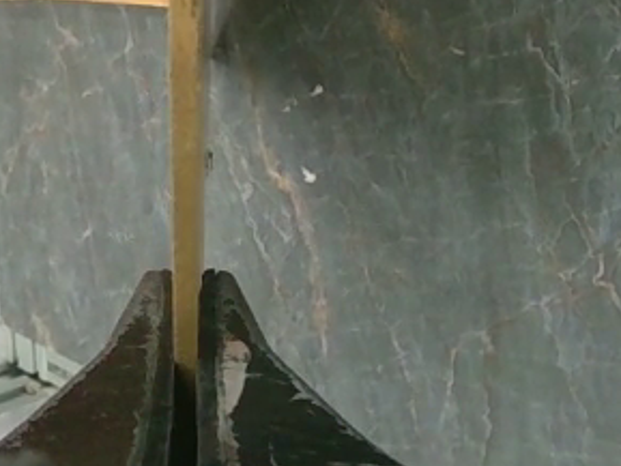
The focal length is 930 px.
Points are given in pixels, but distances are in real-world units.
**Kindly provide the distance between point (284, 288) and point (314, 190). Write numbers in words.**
seven centimetres

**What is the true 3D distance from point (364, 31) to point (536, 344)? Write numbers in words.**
seventeen centimetres

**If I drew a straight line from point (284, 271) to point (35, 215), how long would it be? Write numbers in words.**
twenty-four centimetres

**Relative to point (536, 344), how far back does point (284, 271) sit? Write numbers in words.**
nine centimetres

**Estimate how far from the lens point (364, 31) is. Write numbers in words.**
forty-seven centimetres

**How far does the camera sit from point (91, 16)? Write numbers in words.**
sixty centimetres

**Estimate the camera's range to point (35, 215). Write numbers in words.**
sixty-nine centimetres

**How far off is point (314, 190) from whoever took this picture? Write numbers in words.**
fifty-one centimetres

